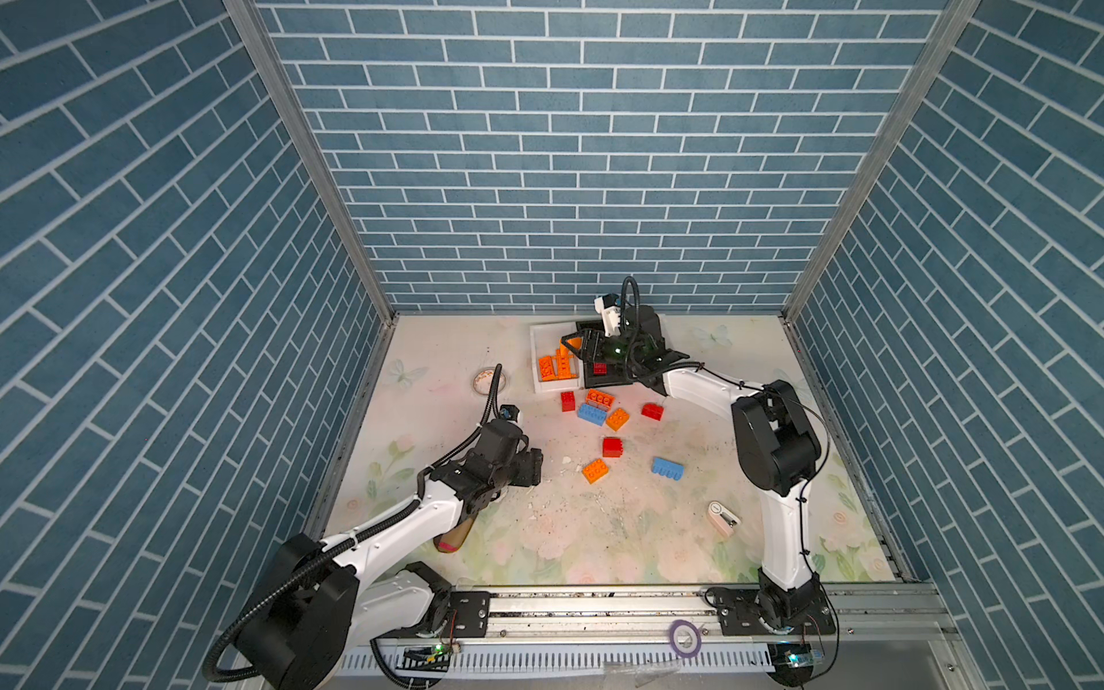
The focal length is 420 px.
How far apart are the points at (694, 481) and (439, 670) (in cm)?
59.3
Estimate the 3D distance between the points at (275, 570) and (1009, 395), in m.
1.002
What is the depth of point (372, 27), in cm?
74.2
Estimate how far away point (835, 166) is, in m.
0.939
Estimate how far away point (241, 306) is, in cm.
72.2
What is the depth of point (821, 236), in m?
1.075
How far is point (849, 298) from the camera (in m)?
1.018
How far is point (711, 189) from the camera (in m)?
0.972
